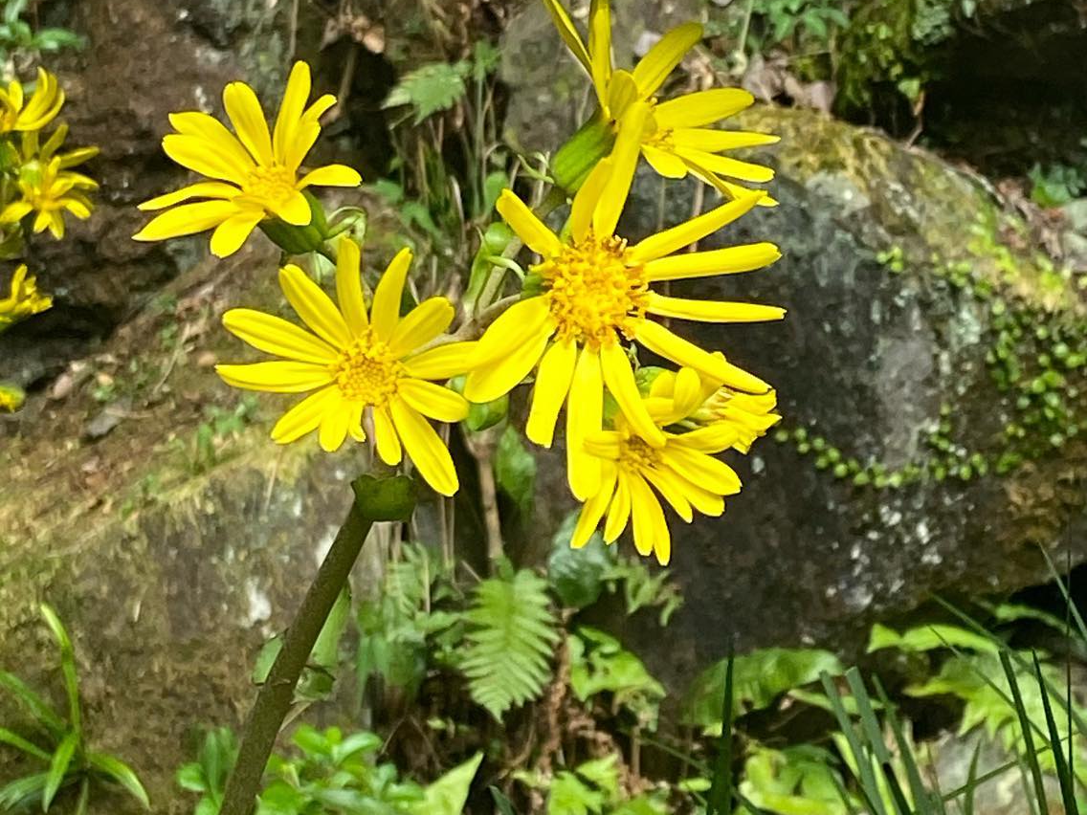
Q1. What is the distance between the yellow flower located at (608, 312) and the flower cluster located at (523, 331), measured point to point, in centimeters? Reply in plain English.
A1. Going straight from the yellow flower located at (608, 312) to the flower cluster located at (523, 331) covers 1.6 centimeters.

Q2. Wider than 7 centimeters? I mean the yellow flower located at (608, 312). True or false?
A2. False

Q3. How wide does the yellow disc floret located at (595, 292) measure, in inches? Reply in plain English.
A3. The yellow disc floret located at (595, 292) has a width of 0.7 inches.

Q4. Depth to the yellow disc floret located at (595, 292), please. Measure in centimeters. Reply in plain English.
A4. In camera coordinates, the yellow disc floret located at (595, 292) has a depth of 25.9 centimeters.

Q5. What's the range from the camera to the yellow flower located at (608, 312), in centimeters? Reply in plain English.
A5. In this image, the depth of the yellow flower located at (608, 312) is roughly 26.0 centimeters.

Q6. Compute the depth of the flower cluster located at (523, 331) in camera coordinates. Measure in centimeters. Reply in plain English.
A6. Measured from the camera, the flower cluster located at (523, 331) is 25.0 centimeters away.

